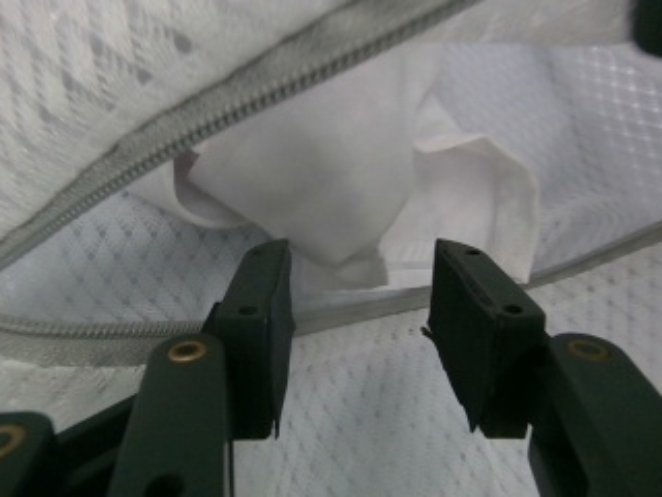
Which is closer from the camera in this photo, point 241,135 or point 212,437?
point 212,437

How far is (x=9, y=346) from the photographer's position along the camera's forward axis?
8.5 centimetres

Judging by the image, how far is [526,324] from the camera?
0.233 feet

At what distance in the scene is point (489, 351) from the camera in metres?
0.073

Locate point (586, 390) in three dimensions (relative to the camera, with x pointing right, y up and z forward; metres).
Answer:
(0.034, -0.019, 0.060)

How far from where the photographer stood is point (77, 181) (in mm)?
72

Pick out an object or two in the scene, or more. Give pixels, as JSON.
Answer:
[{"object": "white cloth", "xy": [325, 177]}]

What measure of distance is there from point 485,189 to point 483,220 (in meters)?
0.012

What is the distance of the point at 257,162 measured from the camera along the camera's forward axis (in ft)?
0.368

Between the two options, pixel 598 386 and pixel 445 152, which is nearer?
pixel 598 386

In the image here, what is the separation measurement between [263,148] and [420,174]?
0.271 feet

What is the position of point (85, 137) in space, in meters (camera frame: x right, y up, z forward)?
(-0.039, 0.018, 0.070)

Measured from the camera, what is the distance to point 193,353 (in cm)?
6.6

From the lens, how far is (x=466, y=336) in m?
0.082

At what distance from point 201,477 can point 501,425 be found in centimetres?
5.1

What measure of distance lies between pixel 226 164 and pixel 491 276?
67 mm

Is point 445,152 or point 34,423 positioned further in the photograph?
point 445,152

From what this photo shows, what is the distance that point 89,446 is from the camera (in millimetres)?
60
